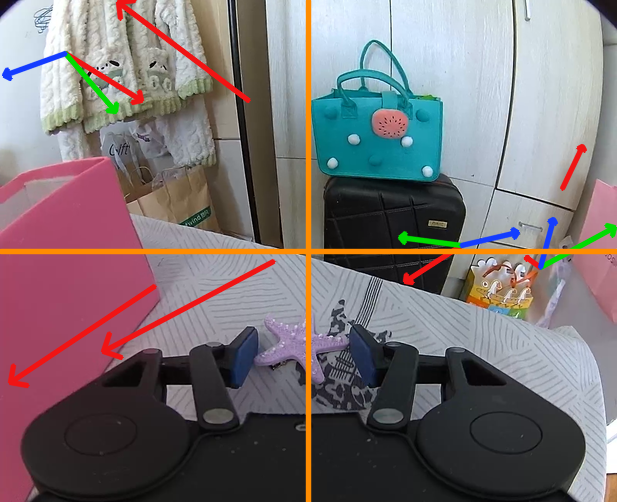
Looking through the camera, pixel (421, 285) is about 74.0cm away.
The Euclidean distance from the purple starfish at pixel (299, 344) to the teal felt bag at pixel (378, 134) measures 55.4cm.
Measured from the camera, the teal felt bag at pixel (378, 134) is 56.2cm away.
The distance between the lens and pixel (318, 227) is 99.6cm.
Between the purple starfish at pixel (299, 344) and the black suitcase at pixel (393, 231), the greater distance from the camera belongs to the black suitcase.
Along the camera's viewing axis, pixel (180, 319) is 18.0cm out.
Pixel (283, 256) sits 22.2cm from the camera.
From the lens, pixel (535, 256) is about 77.5cm away.
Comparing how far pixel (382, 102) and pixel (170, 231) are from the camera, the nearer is pixel (170, 231).
